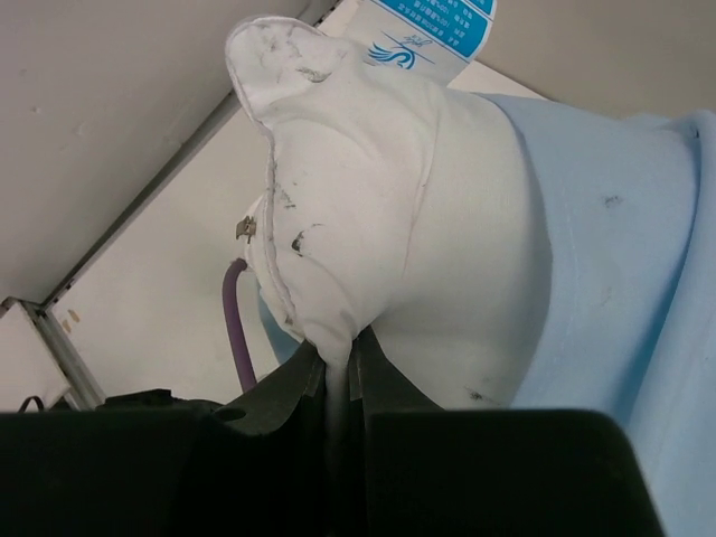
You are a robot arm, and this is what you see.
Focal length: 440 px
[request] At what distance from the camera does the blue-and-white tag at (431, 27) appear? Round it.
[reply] approximately 18 centimeters
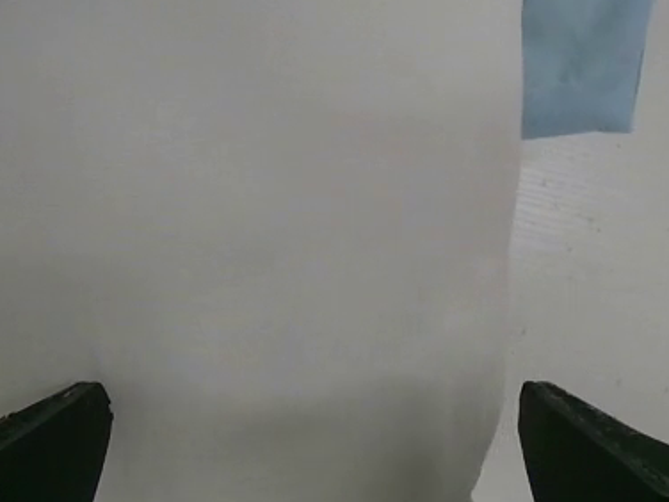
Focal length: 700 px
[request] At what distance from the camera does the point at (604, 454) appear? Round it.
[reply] approximately 10 centimeters
